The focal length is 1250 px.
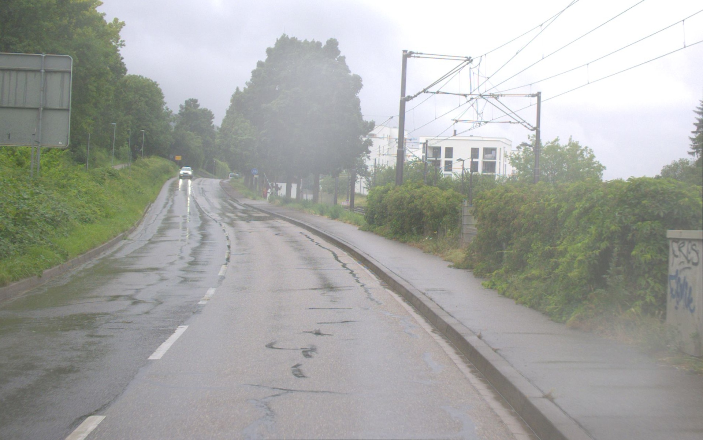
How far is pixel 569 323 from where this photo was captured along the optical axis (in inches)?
550

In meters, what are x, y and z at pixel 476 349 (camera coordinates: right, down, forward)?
(1.23, 1.28, 12.09)

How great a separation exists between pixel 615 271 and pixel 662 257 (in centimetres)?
129

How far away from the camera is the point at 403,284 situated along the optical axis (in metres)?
20.8

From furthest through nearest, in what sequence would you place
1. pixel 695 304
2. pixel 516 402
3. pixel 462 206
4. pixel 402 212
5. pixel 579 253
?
pixel 402 212 > pixel 462 206 > pixel 579 253 > pixel 695 304 > pixel 516 402

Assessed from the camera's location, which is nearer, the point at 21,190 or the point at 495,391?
the point at 495,391

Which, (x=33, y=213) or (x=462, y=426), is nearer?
(x=462, y=426)

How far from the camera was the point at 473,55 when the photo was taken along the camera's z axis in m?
48.0

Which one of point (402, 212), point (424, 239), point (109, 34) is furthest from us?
point (109, 34)

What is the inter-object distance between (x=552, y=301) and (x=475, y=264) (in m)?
8.70

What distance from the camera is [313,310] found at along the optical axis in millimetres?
16825

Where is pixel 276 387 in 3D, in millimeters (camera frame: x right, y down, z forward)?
(-596, 1393, 10239)

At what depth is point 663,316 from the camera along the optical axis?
12901mm

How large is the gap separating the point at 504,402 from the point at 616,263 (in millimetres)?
5019

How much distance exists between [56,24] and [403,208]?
36.7m

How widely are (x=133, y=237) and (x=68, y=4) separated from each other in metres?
39.8

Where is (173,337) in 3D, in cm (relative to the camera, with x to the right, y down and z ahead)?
(-194, 134, 1383)

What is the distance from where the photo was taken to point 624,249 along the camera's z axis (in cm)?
1364

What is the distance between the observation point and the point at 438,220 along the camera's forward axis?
32.3m

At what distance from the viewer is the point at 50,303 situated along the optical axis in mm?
21375

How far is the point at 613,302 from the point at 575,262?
173 centimetres

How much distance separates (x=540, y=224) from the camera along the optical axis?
18.9 metres

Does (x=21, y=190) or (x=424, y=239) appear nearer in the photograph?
(x=21, y=190)
